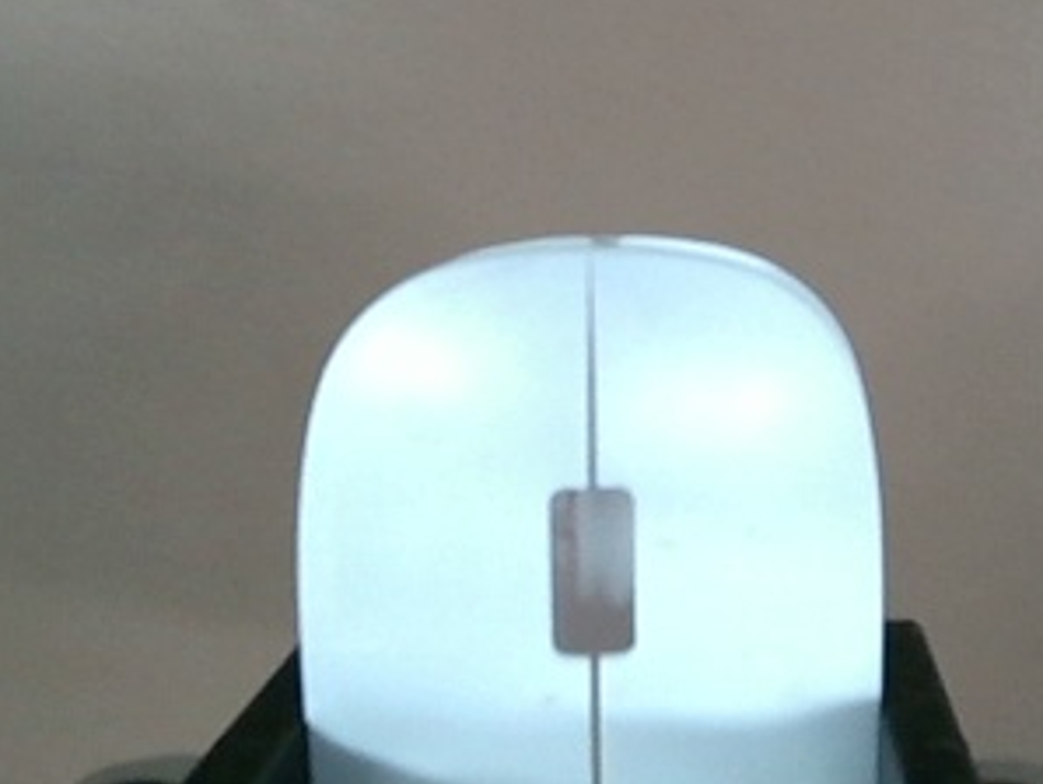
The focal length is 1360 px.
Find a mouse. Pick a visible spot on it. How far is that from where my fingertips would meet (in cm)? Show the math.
Where the fingertips would meet: pixel (612, 731), depth ≈ 16.4 cm
Mouse: pixel (589, 509), depth ≈ 13.4 cm
Forward = object depth - fingertip depth = 13.4 - 16.4 = -3.0 cm
Right of the fingertips ≈ 0.0 cm
Down from the fingertips ≈ -3.3 cm
Distance = √(forward² + right² + down²) = √((-3.0)² + 0.0² + (-3.3)²) = 4.5 cm
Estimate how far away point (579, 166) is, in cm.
36.1
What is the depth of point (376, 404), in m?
0.134
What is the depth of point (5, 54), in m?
0.362
